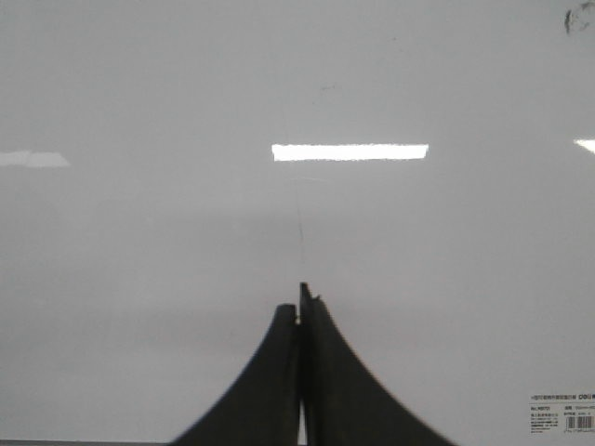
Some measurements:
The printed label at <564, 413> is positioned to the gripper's right.
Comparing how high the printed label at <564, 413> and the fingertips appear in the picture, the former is lower.
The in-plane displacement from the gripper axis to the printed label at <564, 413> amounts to 0.177 metres to the right and 0.164 metres down.
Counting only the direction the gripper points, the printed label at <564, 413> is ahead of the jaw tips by 0.146 metres.
